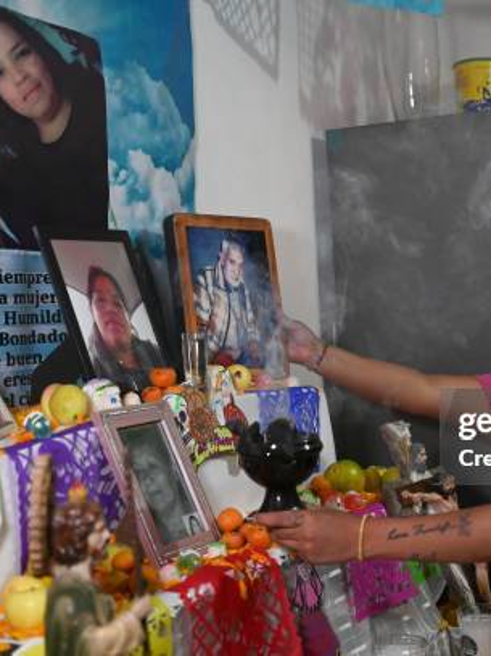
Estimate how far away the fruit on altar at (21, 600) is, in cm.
127.1
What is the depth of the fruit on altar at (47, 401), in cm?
156.8
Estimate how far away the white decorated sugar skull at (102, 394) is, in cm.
165.2
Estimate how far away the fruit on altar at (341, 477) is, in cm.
209.0
